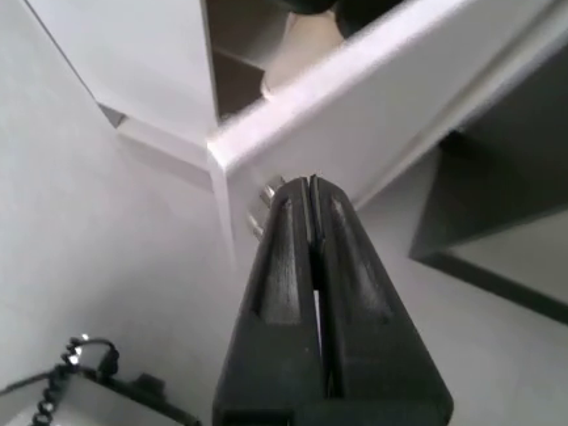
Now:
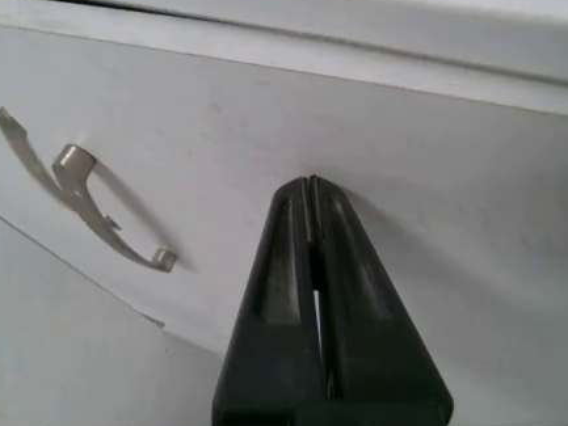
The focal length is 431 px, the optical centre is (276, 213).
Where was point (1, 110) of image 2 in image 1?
out of view
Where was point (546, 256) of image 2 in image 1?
out of view
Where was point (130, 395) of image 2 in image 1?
[86, 185]
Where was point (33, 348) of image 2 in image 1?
out of view
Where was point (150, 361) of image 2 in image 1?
[104, 157]
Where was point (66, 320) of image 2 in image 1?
[14, 116]
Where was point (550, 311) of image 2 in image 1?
out of view
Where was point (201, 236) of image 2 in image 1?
out of view
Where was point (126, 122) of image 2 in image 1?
out of view
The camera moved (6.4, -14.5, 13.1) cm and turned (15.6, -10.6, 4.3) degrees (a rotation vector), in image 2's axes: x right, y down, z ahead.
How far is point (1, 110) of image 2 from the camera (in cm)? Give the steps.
Match in image 1: out of view, so can't triangulate
Depth ≈ 17.6 cm
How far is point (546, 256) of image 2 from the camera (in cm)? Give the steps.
Match in image 1: out of view, so can't triangulate
Depth ≈ 12.4 cm
